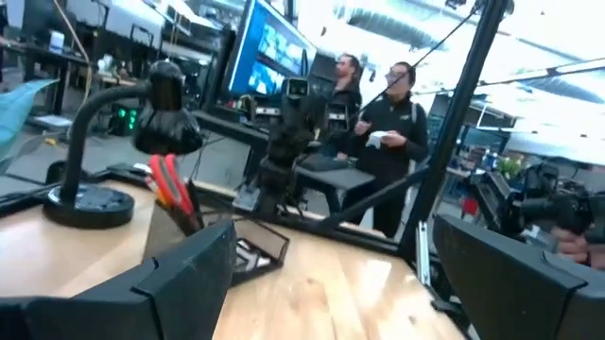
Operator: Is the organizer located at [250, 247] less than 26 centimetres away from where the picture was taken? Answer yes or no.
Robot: no
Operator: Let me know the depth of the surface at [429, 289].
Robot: About 63.7 centimetres.
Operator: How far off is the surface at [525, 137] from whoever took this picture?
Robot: Roughly 418.2 centimetres.
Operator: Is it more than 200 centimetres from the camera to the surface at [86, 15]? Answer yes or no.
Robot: yes
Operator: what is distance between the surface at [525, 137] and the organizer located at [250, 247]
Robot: My estimate is 482.4 centimetres.
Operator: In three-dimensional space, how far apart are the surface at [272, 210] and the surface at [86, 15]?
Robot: 485.6 centimetres or so.
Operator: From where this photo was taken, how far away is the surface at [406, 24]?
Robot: The surface at [406, 24] sits about 443.3 centimetres away.
